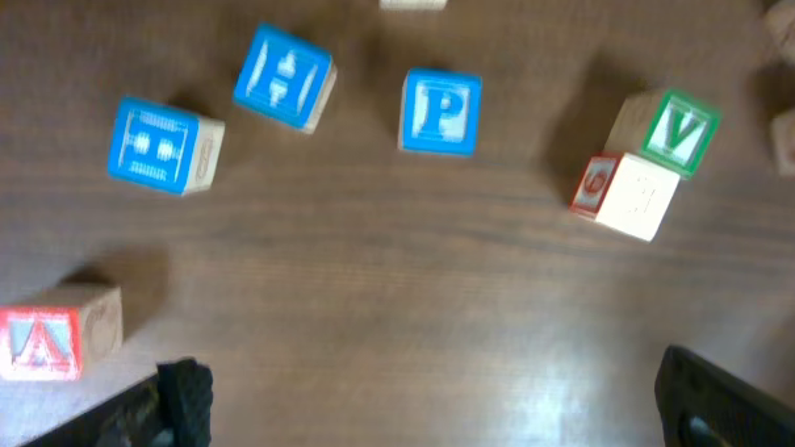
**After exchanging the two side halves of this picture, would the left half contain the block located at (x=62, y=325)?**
no

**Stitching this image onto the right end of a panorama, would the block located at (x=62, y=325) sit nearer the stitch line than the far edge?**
yes

